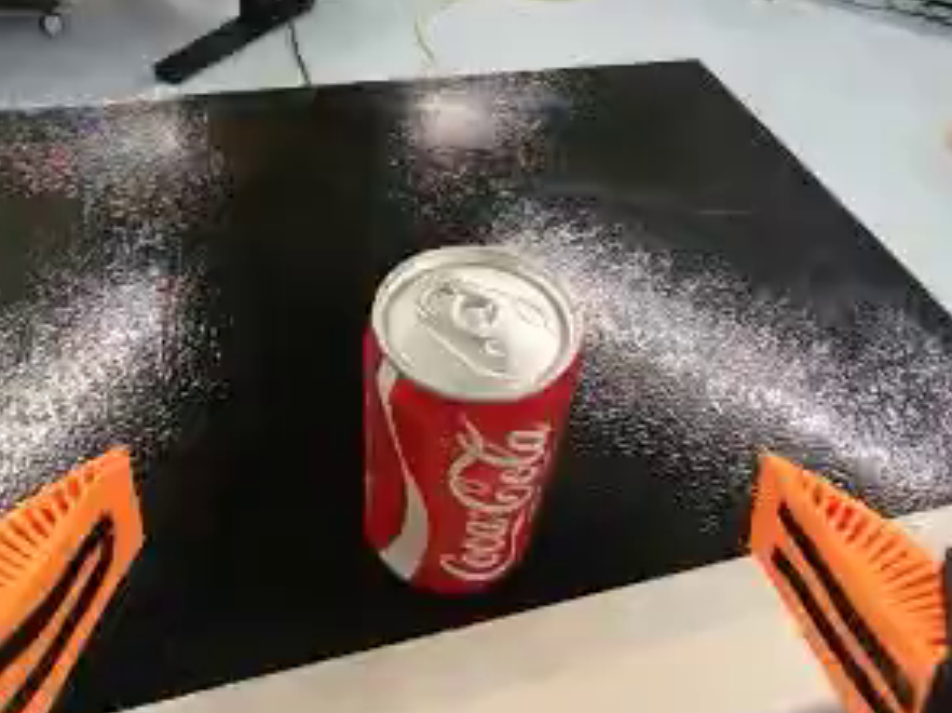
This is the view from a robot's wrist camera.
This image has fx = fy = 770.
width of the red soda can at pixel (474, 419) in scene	56 millimetres
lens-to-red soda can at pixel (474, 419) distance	192 millimetres
